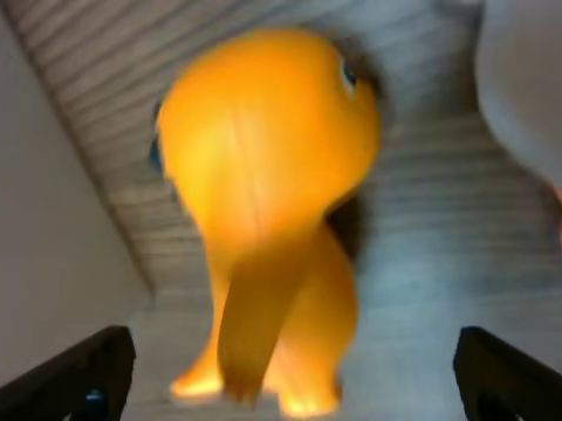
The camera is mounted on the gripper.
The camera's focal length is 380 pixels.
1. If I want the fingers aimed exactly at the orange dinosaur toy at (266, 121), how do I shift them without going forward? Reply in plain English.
In the wrist camera view, aligning the jaws with the orange dinosaur toy at (266, 121) takes a move of 6 millimeters to the left and 50 millimeters up.
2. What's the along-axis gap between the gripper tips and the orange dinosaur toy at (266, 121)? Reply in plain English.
Along the tool axis, the orange dinosaur toy at (266, 121) sits beyond the tool tip by 33 millimeters.
